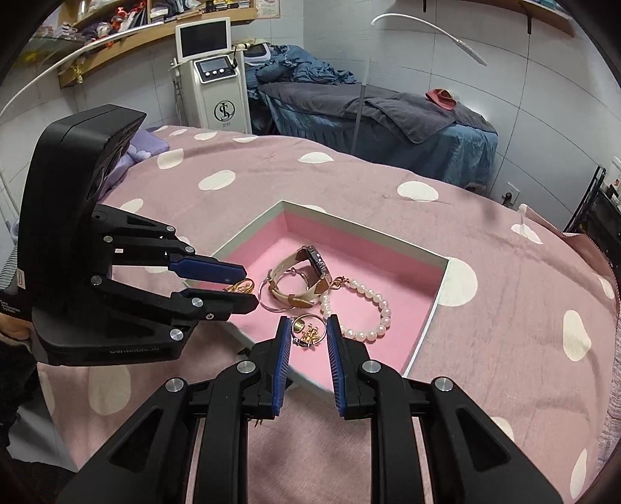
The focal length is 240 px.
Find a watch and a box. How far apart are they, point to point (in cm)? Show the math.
Watch: at (305, 300), depth ≈ 21.8 cm
Box: at (408, 273), depth ≈ 22.9 cm
Gap across the image ≈ 10.7 cm
Depth gap = 22.9 - 21.8 = 1.1 cm
Distance = √(gap across the image² + depth gap²) = √(10.7² + 1.1²) = 10.8 cm
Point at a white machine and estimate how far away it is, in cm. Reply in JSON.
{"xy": [210, 76], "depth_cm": 95.9}
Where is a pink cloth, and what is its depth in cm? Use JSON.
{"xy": [503, 358], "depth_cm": 15.4}
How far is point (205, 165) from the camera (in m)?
0.447
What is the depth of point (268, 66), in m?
1.338
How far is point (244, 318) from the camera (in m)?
0.225
